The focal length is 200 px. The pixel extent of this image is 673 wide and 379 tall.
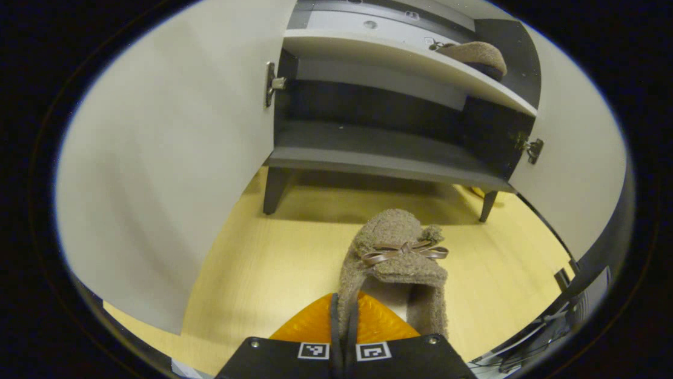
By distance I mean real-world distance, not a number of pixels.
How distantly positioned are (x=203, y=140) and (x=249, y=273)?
198 mm

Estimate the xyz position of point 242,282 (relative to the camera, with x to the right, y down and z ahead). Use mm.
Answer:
(-118, 130, 195)

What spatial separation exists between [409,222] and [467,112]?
0.514 metres

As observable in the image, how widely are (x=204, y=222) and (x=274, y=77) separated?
18.4 cm

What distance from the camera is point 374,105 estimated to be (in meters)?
0.458

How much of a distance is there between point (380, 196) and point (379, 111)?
0.263 meters

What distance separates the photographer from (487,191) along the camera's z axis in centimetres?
32.0

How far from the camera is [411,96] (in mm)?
447

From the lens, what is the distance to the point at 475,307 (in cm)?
17.5

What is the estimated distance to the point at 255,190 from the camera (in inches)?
14.06

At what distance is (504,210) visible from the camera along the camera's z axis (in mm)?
408

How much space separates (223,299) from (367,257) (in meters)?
0.187

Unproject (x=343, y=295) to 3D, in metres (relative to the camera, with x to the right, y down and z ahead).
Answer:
(0.005, 0.083, 0.115)

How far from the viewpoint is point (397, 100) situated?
0.452 metres

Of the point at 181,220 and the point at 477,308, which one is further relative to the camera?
the point at 477,308

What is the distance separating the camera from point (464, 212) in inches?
14.68

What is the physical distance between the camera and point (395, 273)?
12.1 cm

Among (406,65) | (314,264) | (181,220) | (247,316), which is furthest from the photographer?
(406,65)

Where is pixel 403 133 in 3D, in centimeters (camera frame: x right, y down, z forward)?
(16.2, -15.6, 43.7)

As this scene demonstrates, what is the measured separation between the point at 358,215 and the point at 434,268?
0.210m

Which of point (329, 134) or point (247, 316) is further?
point (329, 134)

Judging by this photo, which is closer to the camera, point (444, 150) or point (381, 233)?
point (381, 233)

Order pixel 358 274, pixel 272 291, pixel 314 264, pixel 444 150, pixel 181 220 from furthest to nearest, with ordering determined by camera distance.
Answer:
pixel 444 150 → pixel 314 264 → pixel 272 291 → pixel 358 274 → pixel 181 220
